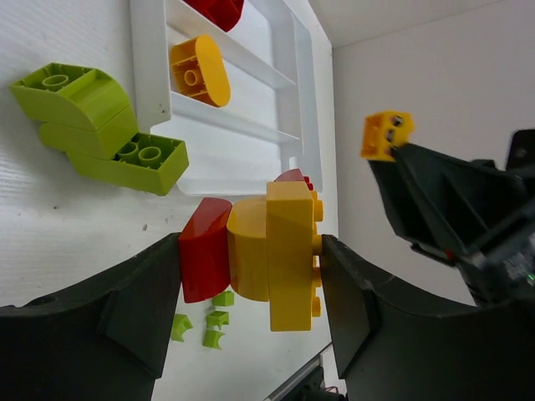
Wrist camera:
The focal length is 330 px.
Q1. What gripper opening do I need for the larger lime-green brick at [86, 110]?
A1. about 5.4 centimeters

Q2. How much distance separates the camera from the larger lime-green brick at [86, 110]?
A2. about 16.7 centimeters

